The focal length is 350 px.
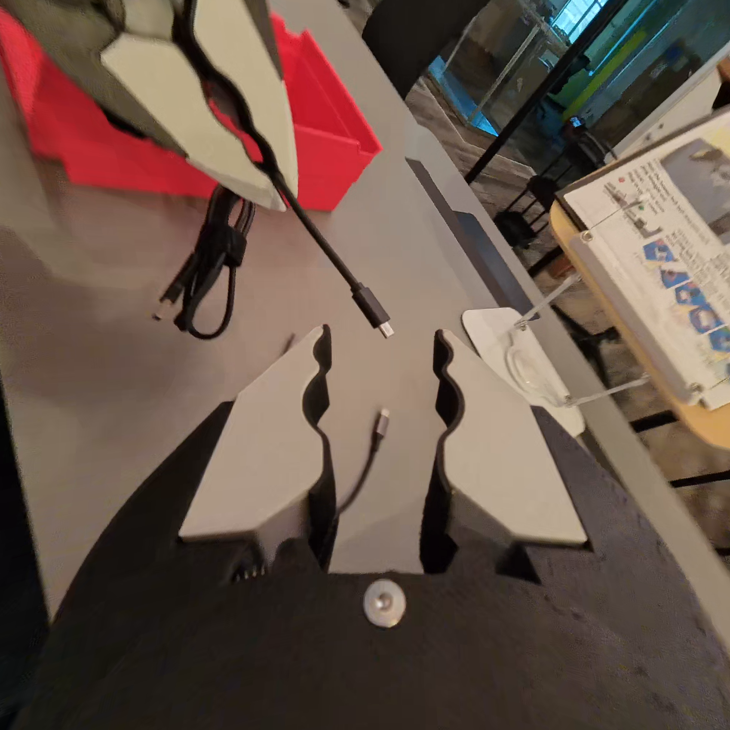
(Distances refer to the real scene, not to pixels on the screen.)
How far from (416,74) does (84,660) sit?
131.3 cm

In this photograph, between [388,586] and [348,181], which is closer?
[388,586]

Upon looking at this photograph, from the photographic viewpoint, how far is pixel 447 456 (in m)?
0.076

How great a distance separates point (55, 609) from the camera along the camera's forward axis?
0.603 feet

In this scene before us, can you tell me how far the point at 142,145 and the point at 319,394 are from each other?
30.6 cm

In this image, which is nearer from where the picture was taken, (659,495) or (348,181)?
(348,181)

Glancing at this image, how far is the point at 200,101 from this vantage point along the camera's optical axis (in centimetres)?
16.1

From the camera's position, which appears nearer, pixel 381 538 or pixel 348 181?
pixel 381 538

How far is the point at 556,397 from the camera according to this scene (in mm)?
507

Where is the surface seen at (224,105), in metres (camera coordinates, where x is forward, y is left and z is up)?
(0.187, 0.072, 0.136)

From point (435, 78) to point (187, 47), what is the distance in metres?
4.579

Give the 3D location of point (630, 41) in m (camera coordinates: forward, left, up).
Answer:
(3.826, -3.080, 3.723)

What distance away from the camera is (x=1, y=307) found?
236 mm

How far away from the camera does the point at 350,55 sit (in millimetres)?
785

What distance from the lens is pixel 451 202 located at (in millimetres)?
672

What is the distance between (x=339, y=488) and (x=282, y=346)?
0.136 metres

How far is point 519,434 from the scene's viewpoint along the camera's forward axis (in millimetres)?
81

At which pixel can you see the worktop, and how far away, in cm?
(104, 376), 24.4 cm
